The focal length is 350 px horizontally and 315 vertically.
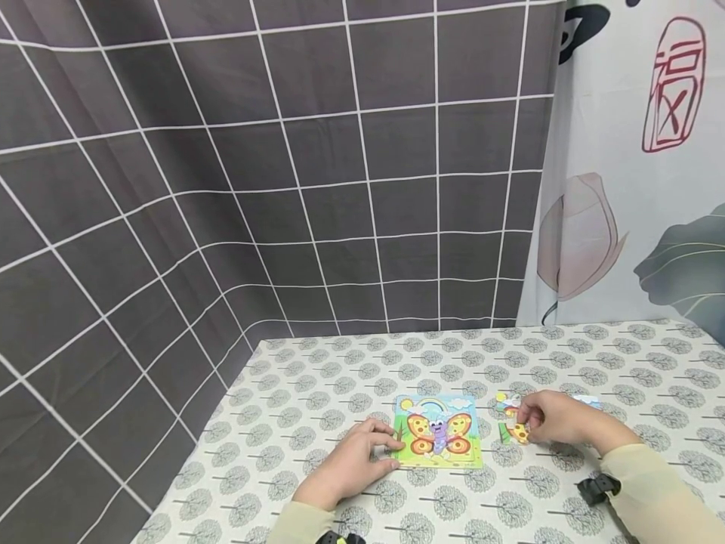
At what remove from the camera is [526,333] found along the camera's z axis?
2.570ft

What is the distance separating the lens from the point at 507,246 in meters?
0.689

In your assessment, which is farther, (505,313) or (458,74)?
(505,313)

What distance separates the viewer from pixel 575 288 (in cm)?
72.3

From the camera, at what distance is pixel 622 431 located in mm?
445

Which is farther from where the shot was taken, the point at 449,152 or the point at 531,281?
the point at 531,281

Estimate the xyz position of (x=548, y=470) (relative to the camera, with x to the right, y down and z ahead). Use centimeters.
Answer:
(28.1, 33.3, 51.9)

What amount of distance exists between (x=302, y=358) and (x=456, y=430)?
1.284 ft

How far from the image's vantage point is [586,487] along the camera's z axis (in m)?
0.463

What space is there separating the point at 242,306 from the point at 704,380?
0.920 m

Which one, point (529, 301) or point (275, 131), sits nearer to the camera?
point (275, 131)

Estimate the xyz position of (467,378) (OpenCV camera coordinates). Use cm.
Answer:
(21.2, 23.9, 70.4)

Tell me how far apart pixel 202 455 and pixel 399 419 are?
36.0 cm

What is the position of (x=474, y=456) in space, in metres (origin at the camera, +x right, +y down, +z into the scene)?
(0.179, 0.330, 0.559)

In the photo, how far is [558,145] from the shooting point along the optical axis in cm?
61.4

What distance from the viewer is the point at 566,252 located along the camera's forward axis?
2.232 ft

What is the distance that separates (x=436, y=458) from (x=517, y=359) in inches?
11.30

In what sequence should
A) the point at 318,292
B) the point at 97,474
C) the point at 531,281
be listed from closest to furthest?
the point at 97,474 → the point at 531,281 → the point at 318,292

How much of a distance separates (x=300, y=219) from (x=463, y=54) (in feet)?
1.333

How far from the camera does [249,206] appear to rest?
68.0 cm

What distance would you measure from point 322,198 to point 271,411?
0.473 metres

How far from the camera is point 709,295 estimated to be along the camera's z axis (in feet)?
2.154

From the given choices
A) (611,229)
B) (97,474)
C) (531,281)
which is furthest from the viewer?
(531,281)
